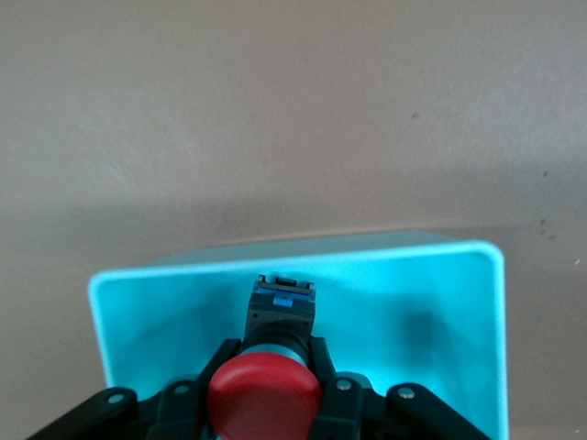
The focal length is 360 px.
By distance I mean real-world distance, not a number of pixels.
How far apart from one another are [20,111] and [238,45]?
4.96 inches

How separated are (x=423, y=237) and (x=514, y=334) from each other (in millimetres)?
88

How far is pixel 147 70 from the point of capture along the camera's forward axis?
7.16 inches

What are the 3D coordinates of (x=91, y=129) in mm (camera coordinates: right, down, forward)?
(-110, -51, 190)

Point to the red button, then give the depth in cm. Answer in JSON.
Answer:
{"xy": [264, 396], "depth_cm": 10.8}

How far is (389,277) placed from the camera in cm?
18.2

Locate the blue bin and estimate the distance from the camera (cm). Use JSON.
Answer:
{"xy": [458, 302], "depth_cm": 14.7}

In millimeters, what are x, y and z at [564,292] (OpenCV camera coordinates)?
(134, 35, 176)

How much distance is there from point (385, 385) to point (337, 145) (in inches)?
5.14

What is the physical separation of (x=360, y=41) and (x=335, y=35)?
0.01m

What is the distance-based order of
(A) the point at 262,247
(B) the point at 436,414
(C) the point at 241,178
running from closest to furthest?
(B) the point at 436,414 → (A) the point at 262,247 → (C) the point at 241,178

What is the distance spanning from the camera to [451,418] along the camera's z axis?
0.09 m

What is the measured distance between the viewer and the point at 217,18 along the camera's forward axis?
6.86 inches

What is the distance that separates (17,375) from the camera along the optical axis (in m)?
0.22

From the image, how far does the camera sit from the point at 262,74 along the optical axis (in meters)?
0.18

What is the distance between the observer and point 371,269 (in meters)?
0.18

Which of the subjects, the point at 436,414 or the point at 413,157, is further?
the point at 413,157

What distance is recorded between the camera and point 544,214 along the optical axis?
17.2 cm

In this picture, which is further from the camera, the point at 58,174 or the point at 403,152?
the point at 58,174
